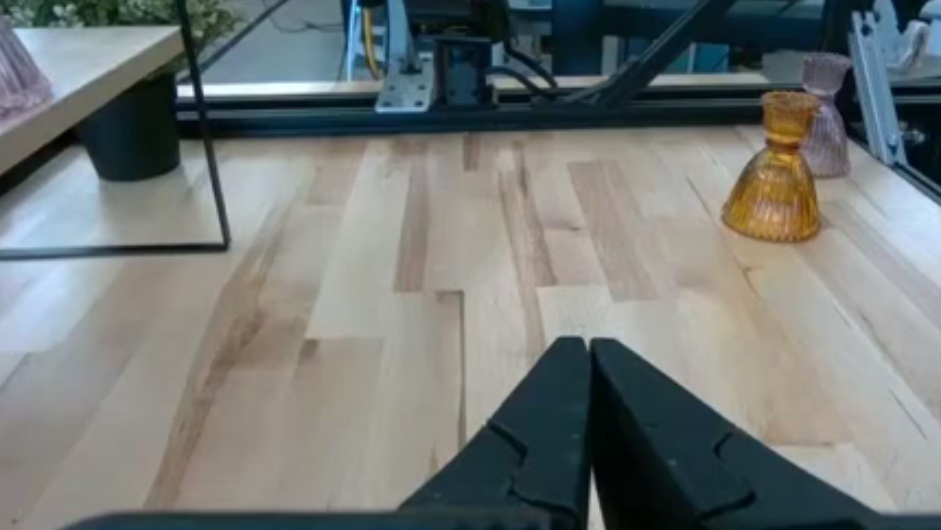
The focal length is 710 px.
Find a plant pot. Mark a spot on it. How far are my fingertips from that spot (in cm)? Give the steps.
Where the fingertips would meet: pixel (590, 367), depth ≈ 11.0 cm
Plant pot: pixel (128, 134), depth ≈ 55.4 cm
Forward = object depth − fingertip depth = 55.4 − 11.0 = 44.4 cm
Right of the fingertips ≈ -32.3 cm
Down from the fingertips ≈ -10.5 cm
Total distance = √(forward² + right² + down²) = √(44.4² + (-32.3)² + (-10.5)²) = 55.9 cm
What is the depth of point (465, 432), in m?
0.327
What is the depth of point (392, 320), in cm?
40.5
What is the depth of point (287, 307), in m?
0.416
